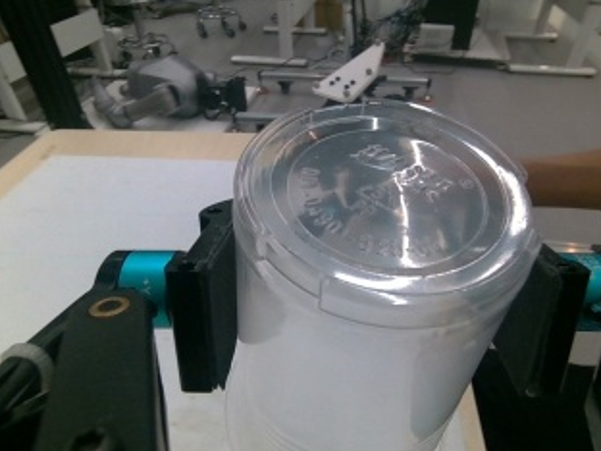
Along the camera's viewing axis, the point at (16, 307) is 38.4 cm out.
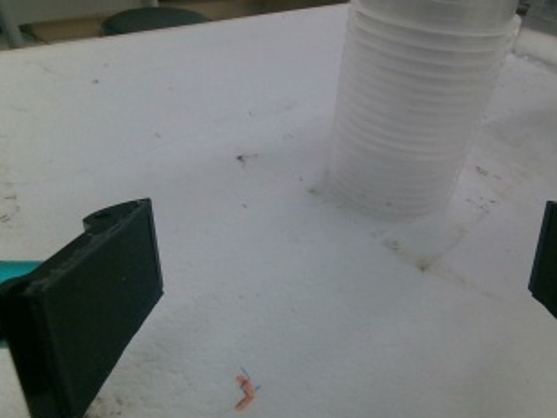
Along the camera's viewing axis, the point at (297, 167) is 23.0 cm out.
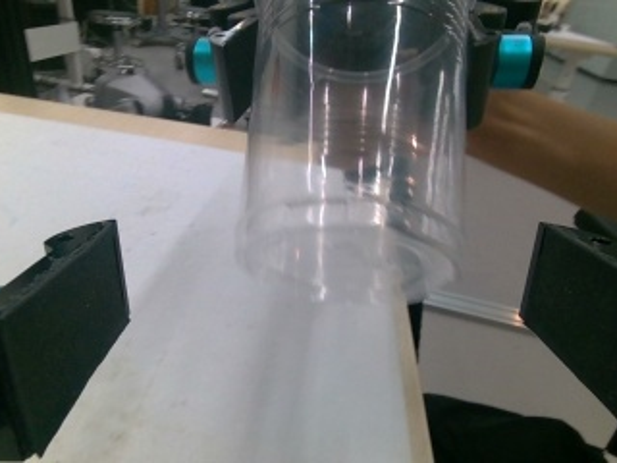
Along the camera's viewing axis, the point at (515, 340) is 123.5 cm out.
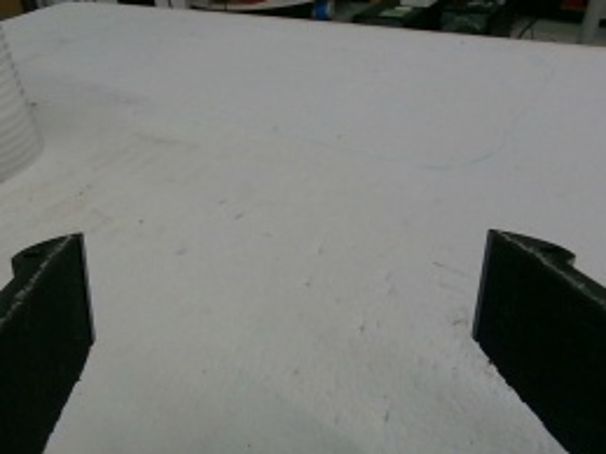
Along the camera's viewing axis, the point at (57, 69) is 40.6 cm out.
